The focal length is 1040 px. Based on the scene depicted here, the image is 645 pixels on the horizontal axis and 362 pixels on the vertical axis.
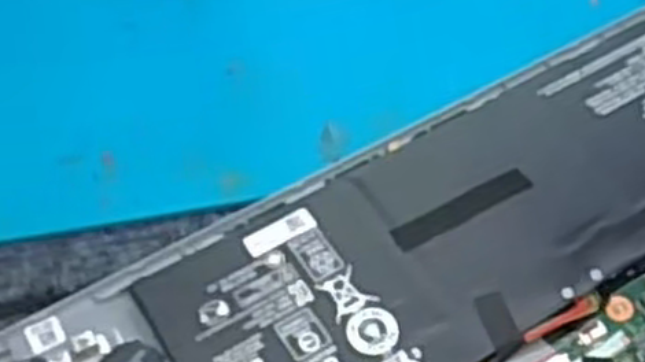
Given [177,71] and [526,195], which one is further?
[177,71]

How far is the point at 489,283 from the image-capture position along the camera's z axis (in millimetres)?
337

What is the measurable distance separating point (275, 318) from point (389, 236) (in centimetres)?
4.8

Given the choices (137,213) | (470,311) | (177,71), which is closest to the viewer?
(470,311)

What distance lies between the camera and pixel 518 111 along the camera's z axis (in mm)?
382

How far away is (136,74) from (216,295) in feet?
0.392

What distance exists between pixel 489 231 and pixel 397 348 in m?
0.055

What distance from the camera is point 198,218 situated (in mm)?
376

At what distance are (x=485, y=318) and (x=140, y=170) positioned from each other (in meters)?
0.141

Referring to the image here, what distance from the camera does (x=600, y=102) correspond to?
383 millimetres

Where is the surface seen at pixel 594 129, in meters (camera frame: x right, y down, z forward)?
(0.101, -0.019, 0.376)

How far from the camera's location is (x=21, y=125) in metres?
0.400

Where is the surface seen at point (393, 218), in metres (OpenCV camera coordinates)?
(0.024, 0.013, 0.353)

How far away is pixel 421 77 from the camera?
0.415m

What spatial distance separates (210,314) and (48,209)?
0.277 feet

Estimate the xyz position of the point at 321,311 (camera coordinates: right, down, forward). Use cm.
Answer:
(0.0, 4.1, 33.1)

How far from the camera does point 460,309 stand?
13.05 inches

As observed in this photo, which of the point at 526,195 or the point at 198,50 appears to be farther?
the point at 198,50

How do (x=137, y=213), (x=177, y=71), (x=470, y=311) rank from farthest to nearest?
(x=177, y=71)
(x=137, y=213)
(x=470, y=311)

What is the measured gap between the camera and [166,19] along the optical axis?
1.422 ft

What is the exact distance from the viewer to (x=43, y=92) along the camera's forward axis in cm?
41.0

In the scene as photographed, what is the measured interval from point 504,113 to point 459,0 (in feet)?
0.260
